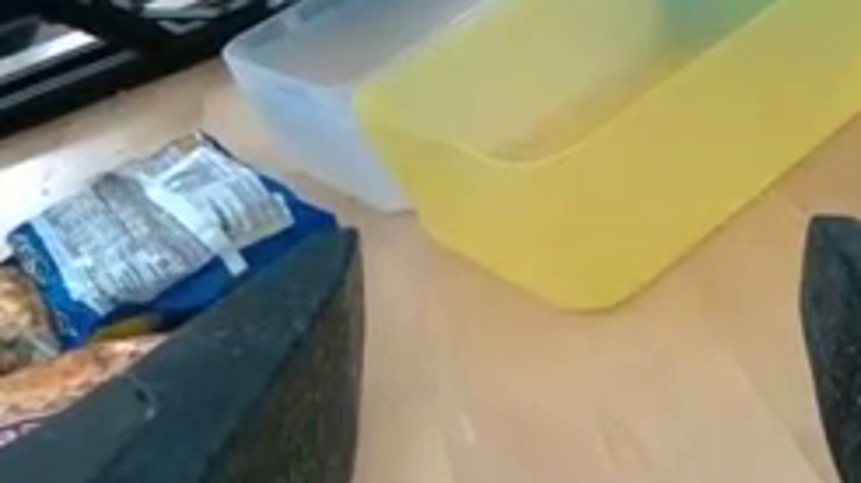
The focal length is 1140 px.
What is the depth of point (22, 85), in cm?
78.7
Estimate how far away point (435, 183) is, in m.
0.417
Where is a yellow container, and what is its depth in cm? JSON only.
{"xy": [589, 166], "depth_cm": 35.7}
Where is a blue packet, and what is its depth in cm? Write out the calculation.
Position in the image: (138, 253)
Opposite edges: (48, 305), (264, 176)
Size in the image = √((264 - 48)² + (305 - 176)²) = 252 px
Physical size ≈ 10.1 cm
Distance from the camera = focal length · physical size / size in the image = 1140 · 10.1 / 252 = 45.7 cm
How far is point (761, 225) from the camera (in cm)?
40.0
